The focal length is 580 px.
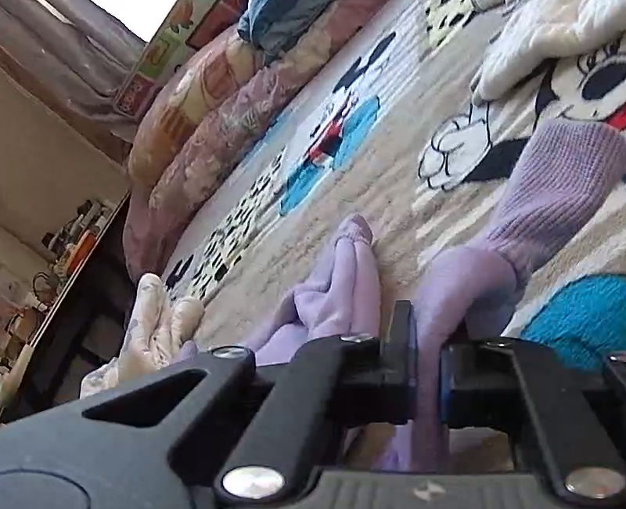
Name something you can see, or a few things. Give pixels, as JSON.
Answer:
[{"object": "ribbed sleeve cuff", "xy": [569, 164]}]

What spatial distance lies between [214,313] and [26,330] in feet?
5.628

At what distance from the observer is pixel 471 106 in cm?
39.0

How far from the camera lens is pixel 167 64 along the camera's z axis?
177.5 centimetres

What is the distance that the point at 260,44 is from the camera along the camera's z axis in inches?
48.98

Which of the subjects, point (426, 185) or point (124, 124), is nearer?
point (426, 185)

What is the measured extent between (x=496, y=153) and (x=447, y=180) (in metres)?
0.046

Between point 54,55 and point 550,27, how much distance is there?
1.848 metres

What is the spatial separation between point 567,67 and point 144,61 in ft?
5.624

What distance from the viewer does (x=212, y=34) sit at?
5.598 feet

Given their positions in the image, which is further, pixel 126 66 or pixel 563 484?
pixel 126 66

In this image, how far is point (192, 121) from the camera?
4.833ft

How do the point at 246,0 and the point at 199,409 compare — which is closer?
the point at 199,409

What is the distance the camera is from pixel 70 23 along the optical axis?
1702 millimetres

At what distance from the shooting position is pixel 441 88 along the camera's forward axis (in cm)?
46.3

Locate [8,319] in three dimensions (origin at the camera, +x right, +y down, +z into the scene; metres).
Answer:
(-1.231, 0.289, 2.114)

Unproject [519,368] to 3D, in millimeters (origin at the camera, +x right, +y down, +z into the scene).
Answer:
(31, 18, 84)

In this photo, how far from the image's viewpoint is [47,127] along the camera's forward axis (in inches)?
81.64
